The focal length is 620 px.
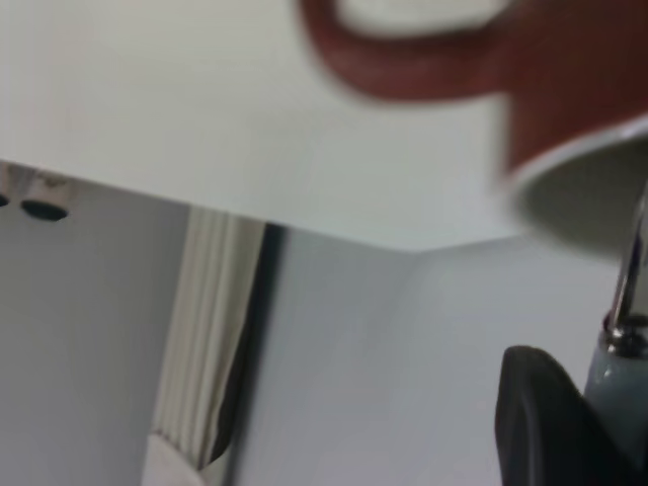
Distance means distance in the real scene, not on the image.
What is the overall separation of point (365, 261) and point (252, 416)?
448mm

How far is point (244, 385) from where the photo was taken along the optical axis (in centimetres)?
116.0

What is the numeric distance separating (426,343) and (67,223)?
1072mm

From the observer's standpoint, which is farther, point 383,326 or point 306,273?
point 306,273

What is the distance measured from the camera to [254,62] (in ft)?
0.96

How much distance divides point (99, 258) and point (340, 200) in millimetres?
1096

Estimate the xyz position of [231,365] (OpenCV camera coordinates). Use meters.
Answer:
(-0.180, 0.207, 1.120)

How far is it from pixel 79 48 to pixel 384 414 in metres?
0.50

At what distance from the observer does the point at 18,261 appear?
4.524 feet

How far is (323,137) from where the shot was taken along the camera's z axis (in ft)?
1.23

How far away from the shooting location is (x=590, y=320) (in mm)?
443

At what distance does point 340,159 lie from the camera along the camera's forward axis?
0.41 metres

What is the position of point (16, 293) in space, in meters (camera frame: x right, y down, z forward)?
(-0.691, 0.094, 1.378)

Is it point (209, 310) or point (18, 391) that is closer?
point (209, 310)

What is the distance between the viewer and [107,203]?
4.790ft

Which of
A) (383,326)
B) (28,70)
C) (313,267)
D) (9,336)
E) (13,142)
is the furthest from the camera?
(9,336)

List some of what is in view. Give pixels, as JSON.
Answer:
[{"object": "light-blue spoon handle", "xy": [618, 385]}]

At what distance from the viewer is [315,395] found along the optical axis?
867 mm
